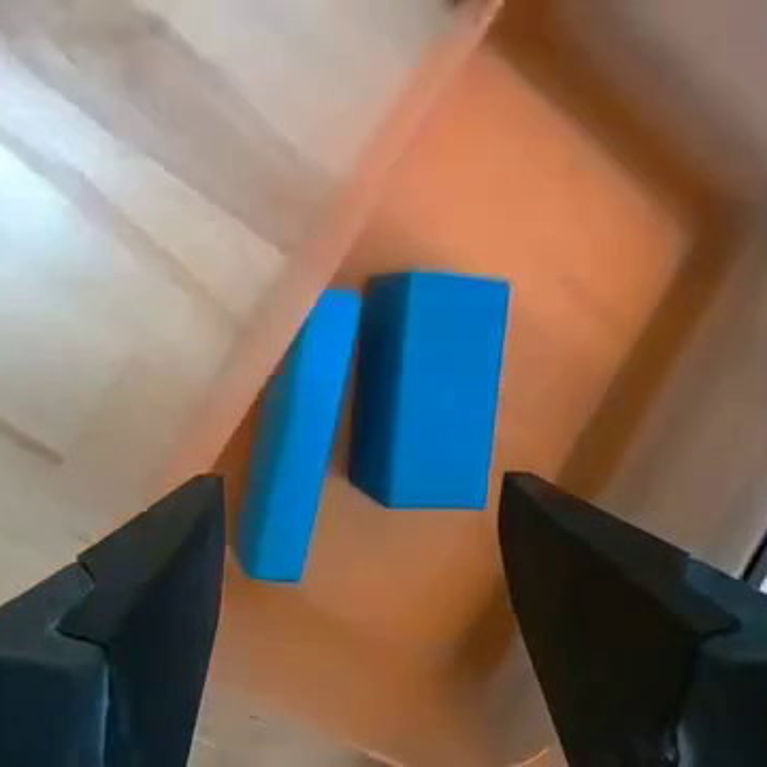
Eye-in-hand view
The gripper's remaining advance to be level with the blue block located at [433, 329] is 2.8 inches.
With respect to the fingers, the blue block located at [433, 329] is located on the right.
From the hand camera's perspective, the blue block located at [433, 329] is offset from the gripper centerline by 0.3 inches up.
